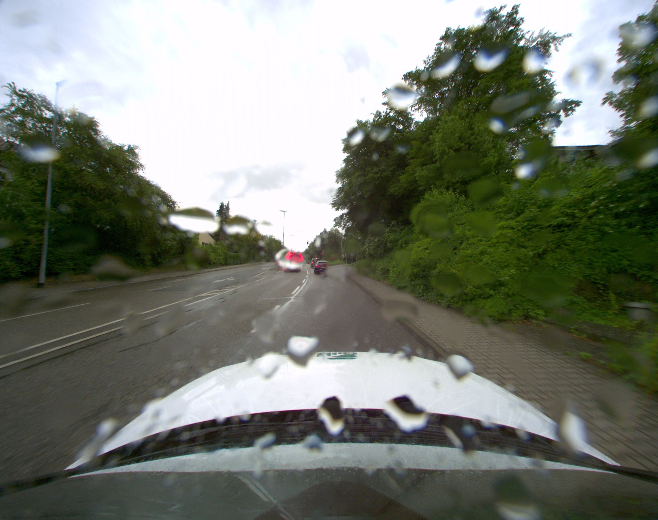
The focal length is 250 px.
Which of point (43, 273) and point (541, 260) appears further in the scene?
point (43, 273)

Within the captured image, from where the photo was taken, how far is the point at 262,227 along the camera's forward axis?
6622cm

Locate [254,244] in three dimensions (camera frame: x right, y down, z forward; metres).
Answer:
(-20.47, -3.52, 63.81)

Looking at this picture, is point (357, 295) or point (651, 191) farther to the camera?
point (357, 295)

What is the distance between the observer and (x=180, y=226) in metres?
24.0

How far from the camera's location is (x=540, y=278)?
6.61 metres

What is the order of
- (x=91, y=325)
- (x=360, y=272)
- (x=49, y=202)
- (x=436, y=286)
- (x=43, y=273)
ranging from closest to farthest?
(x=91, y=325) → (x=436, y=286) → (x=43, y=273) → (x=49, y=202) → (x=360, y=272)

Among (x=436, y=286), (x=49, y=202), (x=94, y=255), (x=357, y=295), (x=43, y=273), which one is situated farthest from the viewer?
(x=94, y=255)

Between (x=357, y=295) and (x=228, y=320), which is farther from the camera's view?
(x=357, y=295)

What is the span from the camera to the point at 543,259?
6.75 meters

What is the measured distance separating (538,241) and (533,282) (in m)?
1.93

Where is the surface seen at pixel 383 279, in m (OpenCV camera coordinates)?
(3.25, 1.37, 16.12)

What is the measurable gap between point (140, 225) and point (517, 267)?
68.3 ft

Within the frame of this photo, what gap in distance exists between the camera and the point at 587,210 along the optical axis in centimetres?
670

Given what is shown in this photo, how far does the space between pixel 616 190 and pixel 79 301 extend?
17805mm

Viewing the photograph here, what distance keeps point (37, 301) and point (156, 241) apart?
1146 cm

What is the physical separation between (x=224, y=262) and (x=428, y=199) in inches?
1407

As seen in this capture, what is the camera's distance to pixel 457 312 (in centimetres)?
650

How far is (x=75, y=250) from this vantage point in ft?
45.6

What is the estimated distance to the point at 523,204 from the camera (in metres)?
8.00

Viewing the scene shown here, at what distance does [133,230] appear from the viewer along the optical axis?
1890cm

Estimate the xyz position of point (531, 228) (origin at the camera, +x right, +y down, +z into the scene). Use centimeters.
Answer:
(591, -89, 733)

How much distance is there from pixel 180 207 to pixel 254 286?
49.5 ft
